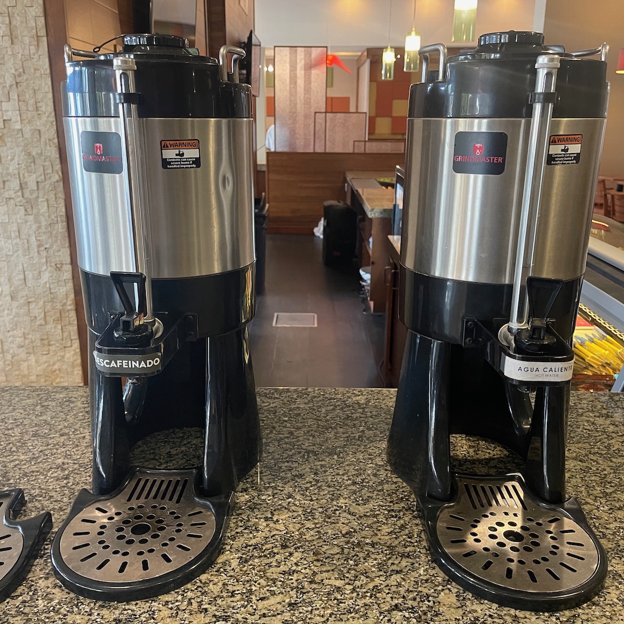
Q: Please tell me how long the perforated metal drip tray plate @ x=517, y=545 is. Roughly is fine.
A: 7 inches.
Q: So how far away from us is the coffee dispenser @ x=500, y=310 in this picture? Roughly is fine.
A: 37 inches.
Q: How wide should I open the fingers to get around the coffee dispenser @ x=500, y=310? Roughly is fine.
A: 7 inches.
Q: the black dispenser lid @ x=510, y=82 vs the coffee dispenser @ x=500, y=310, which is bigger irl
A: The coffee dispenser.
